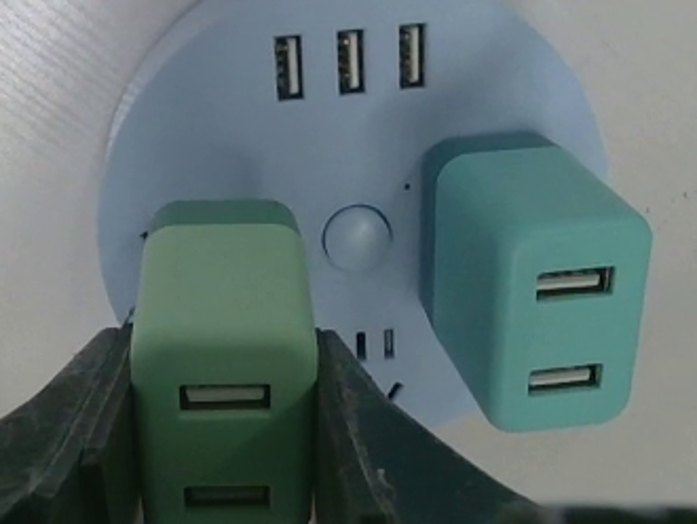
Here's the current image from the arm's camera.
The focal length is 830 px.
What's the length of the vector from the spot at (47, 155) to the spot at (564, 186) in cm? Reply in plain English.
The spot at (564, 186) lies at a distance from the spot at (47, 155) of about 11.2 cm.
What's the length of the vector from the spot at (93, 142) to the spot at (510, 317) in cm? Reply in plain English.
The spot at (510, 317) lies at a distance from the spot at (93, 142) of about 10.2 cm.
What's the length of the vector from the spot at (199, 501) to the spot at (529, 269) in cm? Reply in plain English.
The spot at (529, 269) lies at a distance from the spot at (199, 501) of about 6.1 cm.
